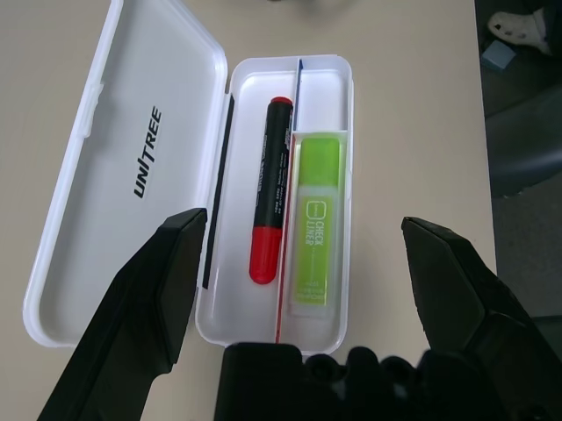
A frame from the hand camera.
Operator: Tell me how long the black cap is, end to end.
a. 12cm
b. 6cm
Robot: a.
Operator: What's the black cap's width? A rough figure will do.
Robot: 2cm
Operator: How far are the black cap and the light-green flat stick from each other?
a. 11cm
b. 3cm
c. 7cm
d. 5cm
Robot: b.
